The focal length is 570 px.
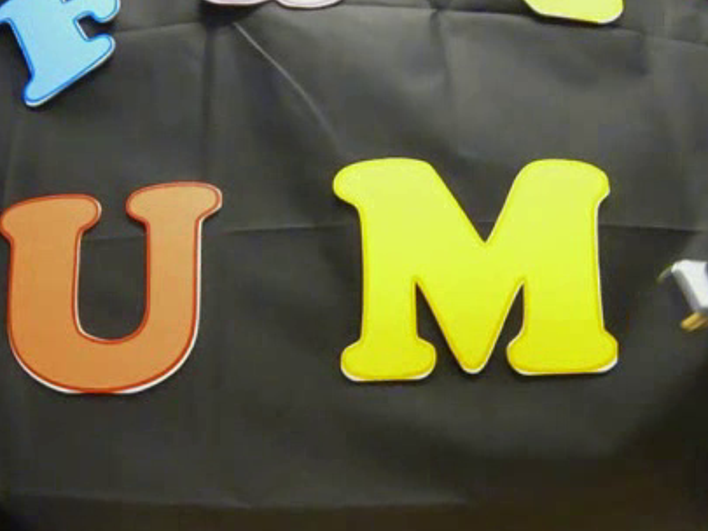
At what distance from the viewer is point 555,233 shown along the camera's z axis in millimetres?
652

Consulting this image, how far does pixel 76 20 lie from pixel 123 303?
1.605ft

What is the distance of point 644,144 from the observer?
2.218 feet

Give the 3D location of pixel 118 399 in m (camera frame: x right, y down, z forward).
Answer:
(-0.286, 0.175, 0.613)

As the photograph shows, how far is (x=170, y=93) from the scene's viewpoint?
677mm

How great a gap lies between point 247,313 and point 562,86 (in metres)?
0.537

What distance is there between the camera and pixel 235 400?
616 millimetres

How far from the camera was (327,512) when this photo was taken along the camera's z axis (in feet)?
1.985

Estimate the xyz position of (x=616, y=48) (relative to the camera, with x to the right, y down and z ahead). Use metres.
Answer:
(0.383, -0.383, 0.708)

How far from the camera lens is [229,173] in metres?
0.661

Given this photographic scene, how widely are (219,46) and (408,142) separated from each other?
11.40 inches

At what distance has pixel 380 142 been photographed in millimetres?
673

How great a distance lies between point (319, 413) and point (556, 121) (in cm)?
51.9

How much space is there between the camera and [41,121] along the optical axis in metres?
0.663

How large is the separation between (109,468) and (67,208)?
380mm

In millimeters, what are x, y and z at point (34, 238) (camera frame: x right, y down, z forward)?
(-408, -57, 640)

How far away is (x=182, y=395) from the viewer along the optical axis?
24.22 inches

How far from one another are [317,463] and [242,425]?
0.103 meters
